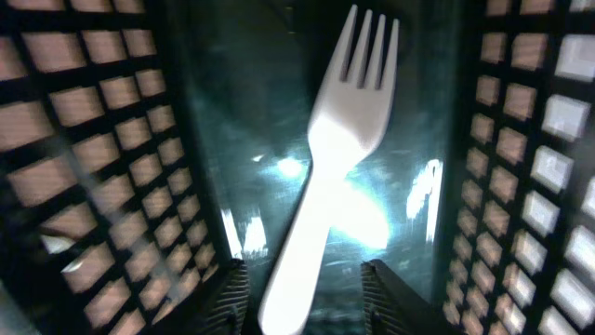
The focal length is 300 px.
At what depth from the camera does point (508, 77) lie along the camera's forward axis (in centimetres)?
8.1

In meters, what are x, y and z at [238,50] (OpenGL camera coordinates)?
(-0.023, 0.044, -0.113)

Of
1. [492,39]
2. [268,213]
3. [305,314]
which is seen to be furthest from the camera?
[305,314]

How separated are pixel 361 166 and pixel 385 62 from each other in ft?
0.140

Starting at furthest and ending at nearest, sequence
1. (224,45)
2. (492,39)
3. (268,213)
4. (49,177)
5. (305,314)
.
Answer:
1. (305,314)
2. (268,213)
3. (224,45)
4. (492,39)
5. (49,177)

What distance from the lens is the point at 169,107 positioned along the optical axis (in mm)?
107

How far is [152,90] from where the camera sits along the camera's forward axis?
98 mm

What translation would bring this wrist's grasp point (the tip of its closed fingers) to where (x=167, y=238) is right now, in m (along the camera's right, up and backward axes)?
(-0.045, 0.009, -0.010)

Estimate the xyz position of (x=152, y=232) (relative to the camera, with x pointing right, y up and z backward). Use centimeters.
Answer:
(-4.8, -2.1, -9.7)

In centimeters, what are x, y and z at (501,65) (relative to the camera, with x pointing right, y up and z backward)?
(5.6, 2.9, -8.4)

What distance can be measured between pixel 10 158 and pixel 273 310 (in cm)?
13.9

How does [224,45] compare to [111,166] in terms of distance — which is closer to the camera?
[111,166]

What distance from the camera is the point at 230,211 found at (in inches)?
5.67

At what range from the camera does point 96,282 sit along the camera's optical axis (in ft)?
0.251

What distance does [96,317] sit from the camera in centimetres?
7.7

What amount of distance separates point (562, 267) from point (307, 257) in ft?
0.330

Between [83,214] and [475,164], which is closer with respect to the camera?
[83,214]

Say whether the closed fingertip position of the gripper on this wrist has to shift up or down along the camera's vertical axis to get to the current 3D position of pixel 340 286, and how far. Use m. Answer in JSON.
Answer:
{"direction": "down", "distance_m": 0.029}

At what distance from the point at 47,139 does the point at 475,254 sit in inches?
5.21

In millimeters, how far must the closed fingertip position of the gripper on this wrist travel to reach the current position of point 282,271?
62

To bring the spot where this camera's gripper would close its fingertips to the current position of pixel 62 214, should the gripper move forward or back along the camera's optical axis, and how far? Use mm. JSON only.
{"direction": "back", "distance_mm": 28}

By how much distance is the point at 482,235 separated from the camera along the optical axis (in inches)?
4.06

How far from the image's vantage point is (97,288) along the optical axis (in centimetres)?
7.7

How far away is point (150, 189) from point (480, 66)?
0.112 metres

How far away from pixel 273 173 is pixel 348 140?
0.037 m

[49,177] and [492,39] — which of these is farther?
[492,39]

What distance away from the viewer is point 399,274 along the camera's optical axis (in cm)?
15.4
